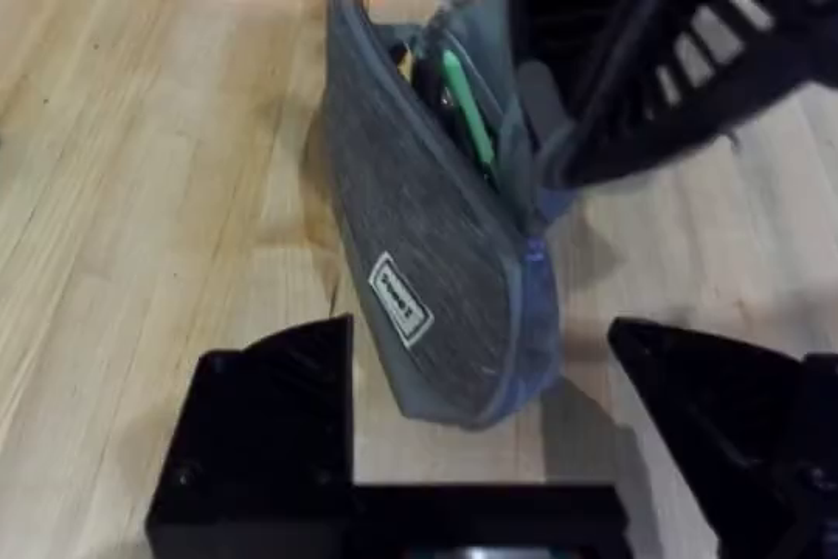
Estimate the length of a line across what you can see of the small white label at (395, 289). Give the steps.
Real span ≈ 3.9 cm
Opposite edges: (378, 259), (421, 335)
Apparent span = √((421 − 378)² + (335 − 259)²) = 87 px
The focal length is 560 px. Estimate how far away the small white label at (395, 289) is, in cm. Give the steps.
Distance = focal length × real span ÷ apparent span = 560 × 3.9 ÷ 87 = 25.1 cm
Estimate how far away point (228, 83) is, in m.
0.363
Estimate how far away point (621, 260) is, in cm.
30.4
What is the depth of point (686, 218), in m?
0.318
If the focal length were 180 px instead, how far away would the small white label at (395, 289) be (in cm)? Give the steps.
Distance = focal length × real span ÷ apparent span = 180 × 3.9 ÷ 87 = 8.1 cm
